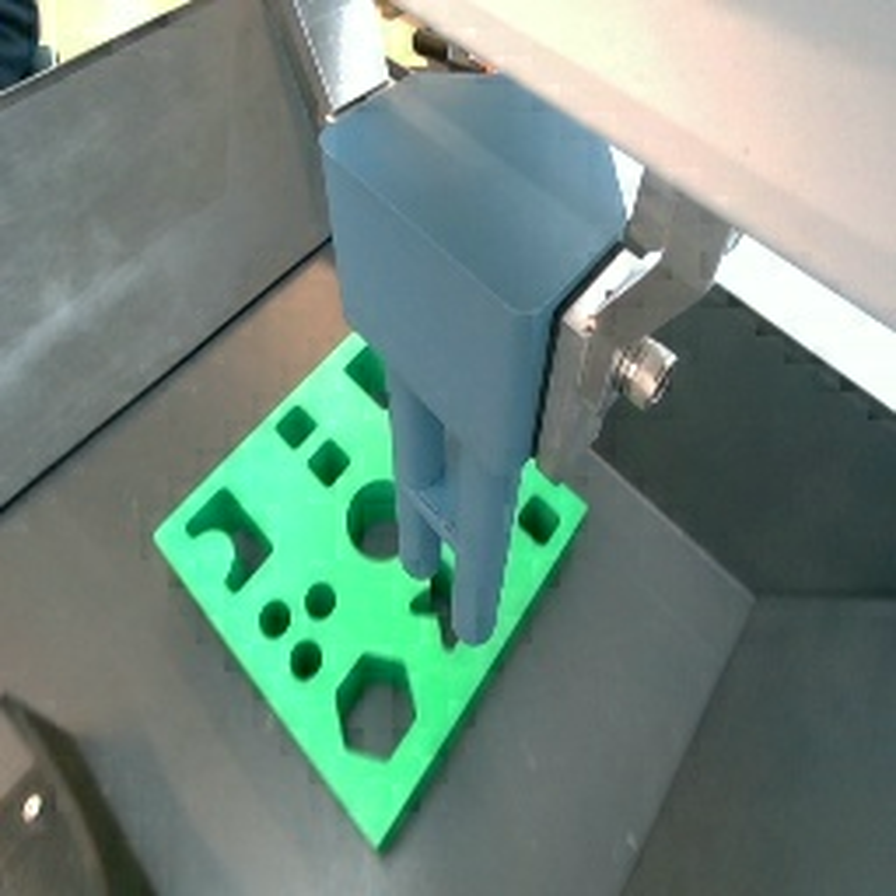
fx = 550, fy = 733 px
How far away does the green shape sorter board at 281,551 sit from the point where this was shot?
39.3cm.
